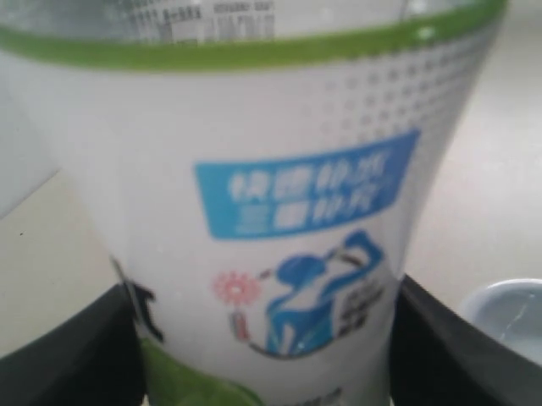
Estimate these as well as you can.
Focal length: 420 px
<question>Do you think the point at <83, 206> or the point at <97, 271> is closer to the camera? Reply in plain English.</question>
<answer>Out of the point at <83, 206> and the point at <97, 271>, closest to the camera is the point at <97, 271>.</answer>
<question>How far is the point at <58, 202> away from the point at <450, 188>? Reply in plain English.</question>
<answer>The vector from the point at <58, 202> to the point at <450, 188> has a length of 9.4in.</answer>
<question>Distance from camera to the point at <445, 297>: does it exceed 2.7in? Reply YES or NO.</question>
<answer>YES</answer>
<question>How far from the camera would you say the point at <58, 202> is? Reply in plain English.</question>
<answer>The point at <58, 202> has a depth from the camera of 10.9in.</answer>
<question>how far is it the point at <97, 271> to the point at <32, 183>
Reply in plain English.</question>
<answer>The distance of the point at <97, 271> from the point at <32, 183> is about 4.8in.</answer>
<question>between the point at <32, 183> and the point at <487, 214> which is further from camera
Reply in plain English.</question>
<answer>Depth comparison of the point at <32, 183> and the point at <487, 214>: the farther is the point at <32, 183>.</answer>
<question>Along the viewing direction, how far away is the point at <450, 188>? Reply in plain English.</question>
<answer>From where the picture was taken, the point at <450, 188> is about 8.5in away.</answer>
